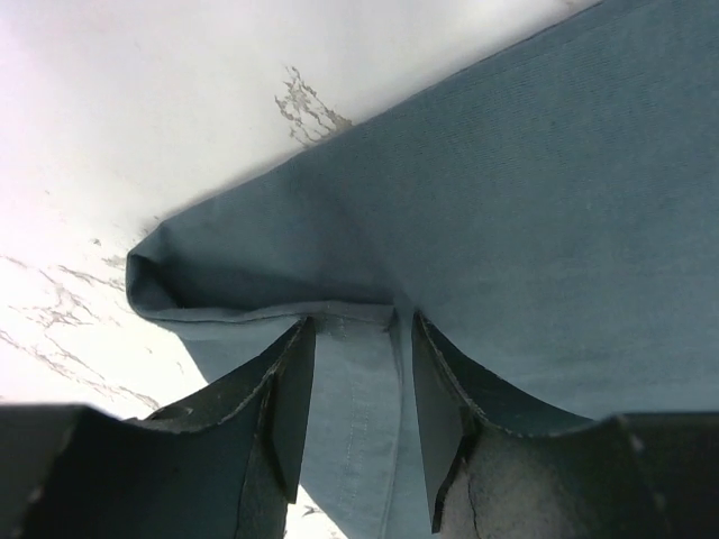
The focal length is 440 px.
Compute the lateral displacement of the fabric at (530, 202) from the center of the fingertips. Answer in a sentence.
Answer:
The side-to-side move that centers the gripper on the fabric is 0.046 m right.
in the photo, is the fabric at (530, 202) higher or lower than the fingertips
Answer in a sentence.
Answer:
In the photo, the fabric at (530, 202) appears higher than the fingertips.
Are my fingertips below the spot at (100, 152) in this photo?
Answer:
Yes.
